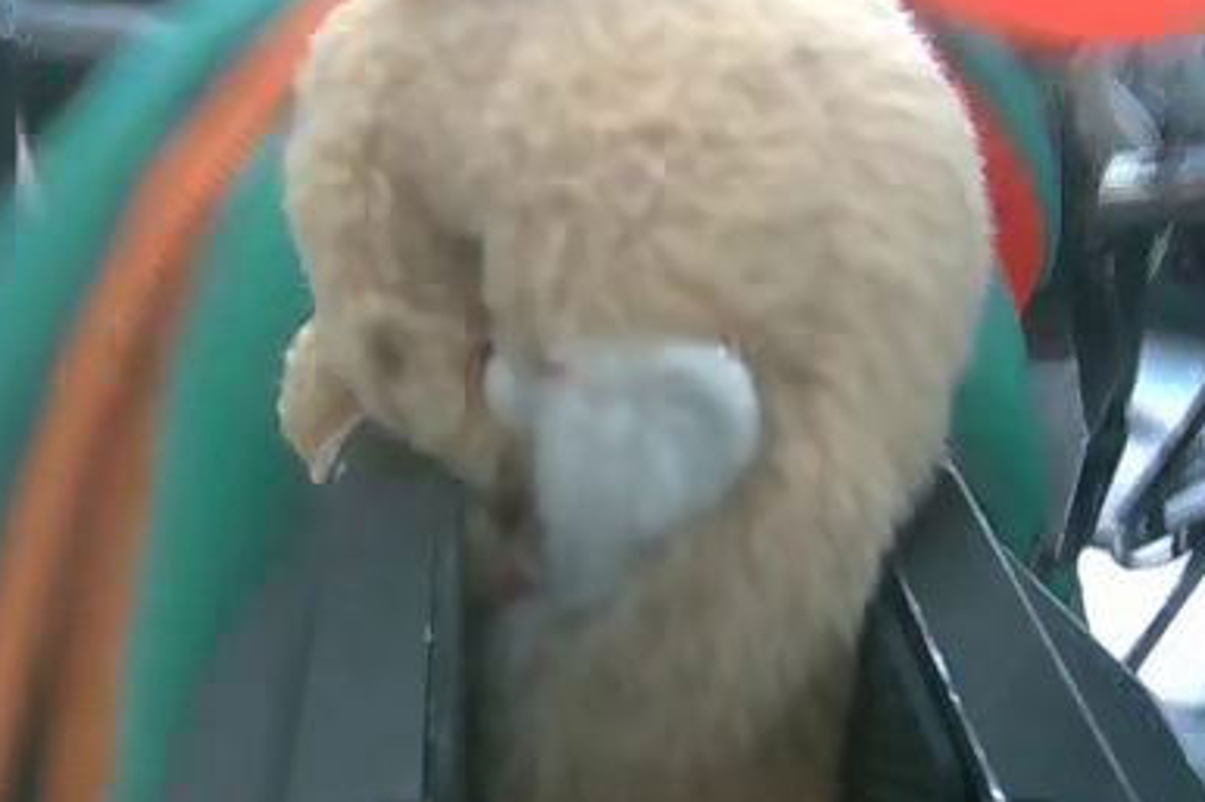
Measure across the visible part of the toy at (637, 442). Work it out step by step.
Real size ~ 4.5 cm
Endpoints: (288, 438), (940, 447)
Size in the image = sqrt((940 - 288)**2 + (447 - 438)**2) = 652 px
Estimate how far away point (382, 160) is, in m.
0.080
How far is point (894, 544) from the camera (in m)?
0.069
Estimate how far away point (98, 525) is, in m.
0.108
